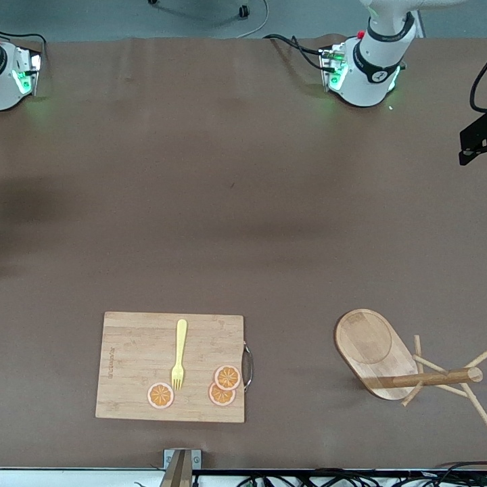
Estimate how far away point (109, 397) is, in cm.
99.7
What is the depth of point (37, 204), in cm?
118.8
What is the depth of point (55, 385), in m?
1.024
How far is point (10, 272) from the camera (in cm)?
112.2
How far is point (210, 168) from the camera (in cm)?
121.5
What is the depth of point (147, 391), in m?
0.997
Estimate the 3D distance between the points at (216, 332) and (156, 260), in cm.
23.7
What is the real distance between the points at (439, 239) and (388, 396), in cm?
42.7
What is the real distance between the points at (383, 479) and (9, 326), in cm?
90.7
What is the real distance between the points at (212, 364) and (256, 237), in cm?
33.8
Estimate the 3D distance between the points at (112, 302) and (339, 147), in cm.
74.2
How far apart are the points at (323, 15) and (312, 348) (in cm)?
210.8
